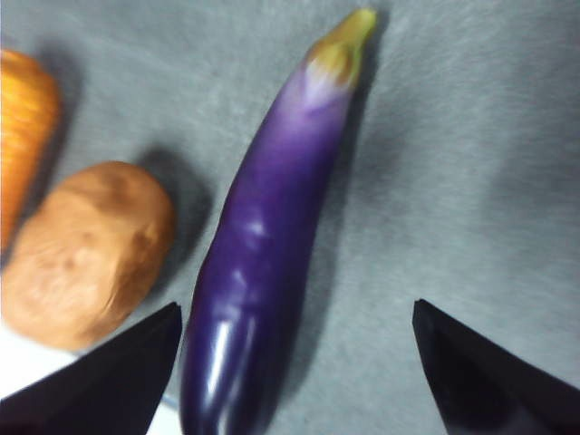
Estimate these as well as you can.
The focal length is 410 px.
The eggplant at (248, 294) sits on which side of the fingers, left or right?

Left, as far as I can tell.

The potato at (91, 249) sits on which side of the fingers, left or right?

Left, as far as I can tell.

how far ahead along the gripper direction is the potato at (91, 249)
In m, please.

The potato at (91, 249): 0.046 m.

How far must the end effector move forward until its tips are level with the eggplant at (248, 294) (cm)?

Around 2.1 cm to go.

